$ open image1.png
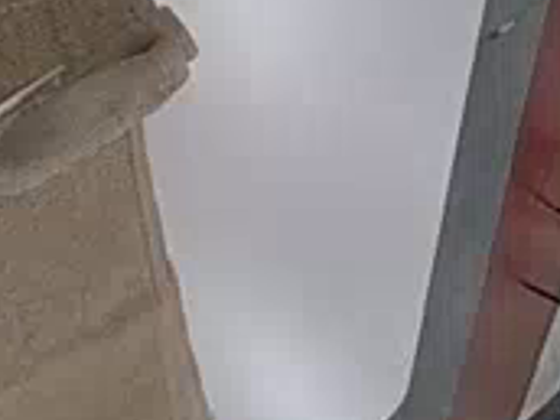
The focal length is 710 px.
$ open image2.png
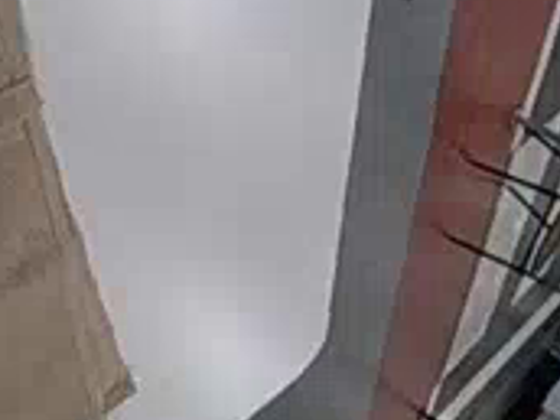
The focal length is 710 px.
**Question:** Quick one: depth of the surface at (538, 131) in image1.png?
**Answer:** It's 278.5 centimeters away.

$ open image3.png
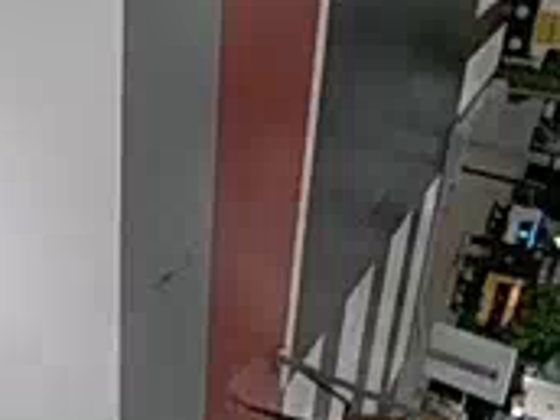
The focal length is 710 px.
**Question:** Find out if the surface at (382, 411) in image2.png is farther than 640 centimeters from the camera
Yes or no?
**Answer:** No.

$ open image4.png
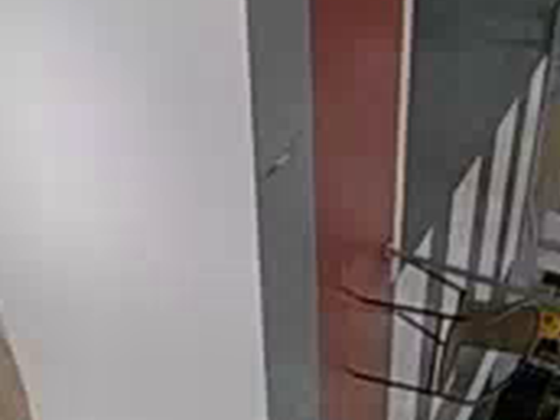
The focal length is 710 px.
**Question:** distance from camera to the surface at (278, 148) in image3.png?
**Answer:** It's roughly 299.7 centimeters from the lens.

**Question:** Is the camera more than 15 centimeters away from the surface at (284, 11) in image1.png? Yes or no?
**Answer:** Yes.

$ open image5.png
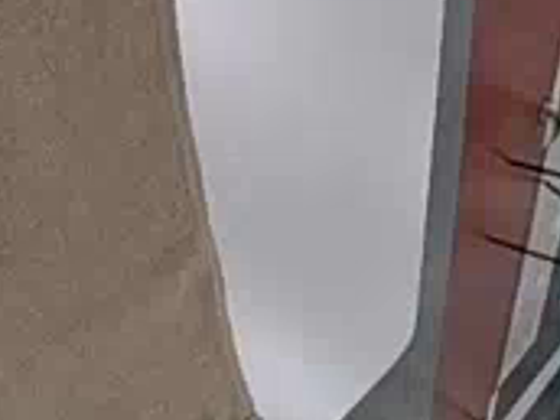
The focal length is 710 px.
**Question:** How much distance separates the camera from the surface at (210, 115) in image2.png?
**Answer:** The surface at (210, 115) in image2.png sits about 43.1 centimeters away.

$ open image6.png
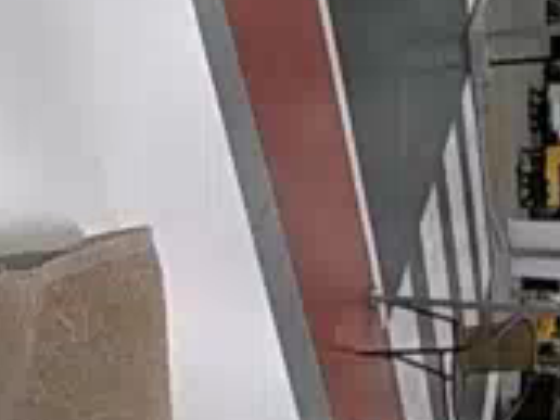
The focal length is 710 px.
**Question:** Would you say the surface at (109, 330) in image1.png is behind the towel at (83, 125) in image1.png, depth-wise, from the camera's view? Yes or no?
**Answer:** Yes.

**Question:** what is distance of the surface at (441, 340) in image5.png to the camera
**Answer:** It's 382.4 centimeters away.

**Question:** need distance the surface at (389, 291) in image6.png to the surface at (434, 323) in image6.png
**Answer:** About 105.8 centimeters, straight-line.

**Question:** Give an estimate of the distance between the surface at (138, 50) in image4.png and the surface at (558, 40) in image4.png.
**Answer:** It's about 686.9 centimeters.

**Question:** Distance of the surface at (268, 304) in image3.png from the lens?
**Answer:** Roughly 342.7 centimeters from the viewpoint.

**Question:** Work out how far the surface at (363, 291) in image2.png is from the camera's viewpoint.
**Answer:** Depth: 326.4 centimeters.

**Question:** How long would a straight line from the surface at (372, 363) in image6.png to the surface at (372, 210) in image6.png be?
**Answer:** roughly 80.6 centimeters

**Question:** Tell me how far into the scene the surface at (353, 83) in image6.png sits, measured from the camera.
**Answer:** That's 350.5 centimeters.

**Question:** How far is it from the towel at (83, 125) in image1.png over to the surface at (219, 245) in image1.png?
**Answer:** approx 16.6 centimeters

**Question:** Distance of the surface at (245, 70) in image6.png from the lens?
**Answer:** Approximately 239.1 centimeters.

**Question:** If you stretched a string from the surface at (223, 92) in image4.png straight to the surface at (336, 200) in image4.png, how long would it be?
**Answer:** approx 252.5 centimeters

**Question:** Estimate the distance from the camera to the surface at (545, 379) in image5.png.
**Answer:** Its depth is about 671.2 centimeters.

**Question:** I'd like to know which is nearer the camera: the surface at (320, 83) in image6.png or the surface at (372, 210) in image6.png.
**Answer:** That would be the surface at (320, 83) in image6.png.

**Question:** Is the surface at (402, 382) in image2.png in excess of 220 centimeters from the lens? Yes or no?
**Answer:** Yes.

